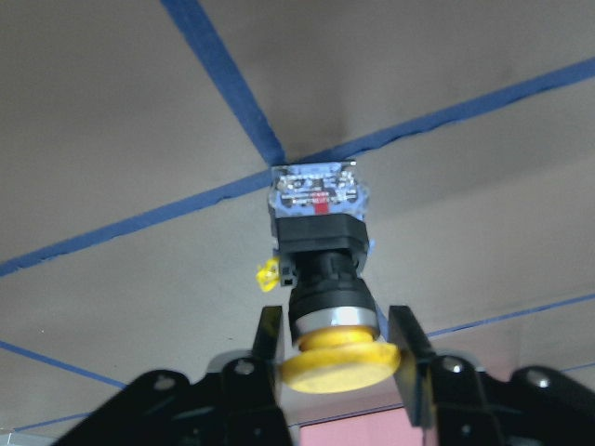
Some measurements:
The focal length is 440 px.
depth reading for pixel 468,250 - 11.4 inches
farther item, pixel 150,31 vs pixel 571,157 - pixel 571,157
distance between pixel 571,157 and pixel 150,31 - 8.2 inches
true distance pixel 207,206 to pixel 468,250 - 6.8 inches
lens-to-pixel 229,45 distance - 6.0 inches
